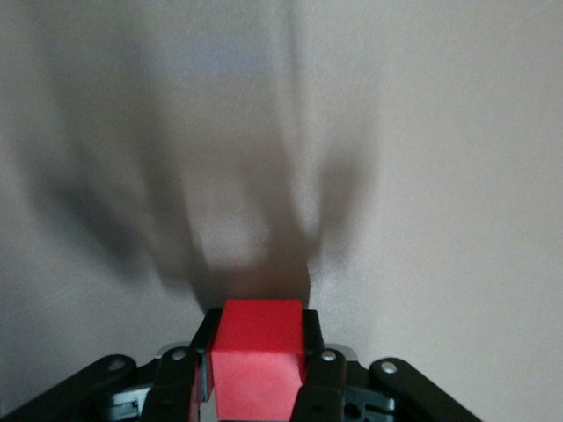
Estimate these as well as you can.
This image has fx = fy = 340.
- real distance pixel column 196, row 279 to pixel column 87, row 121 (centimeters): 7.5
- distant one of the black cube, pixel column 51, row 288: not found
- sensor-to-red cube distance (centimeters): 12.4
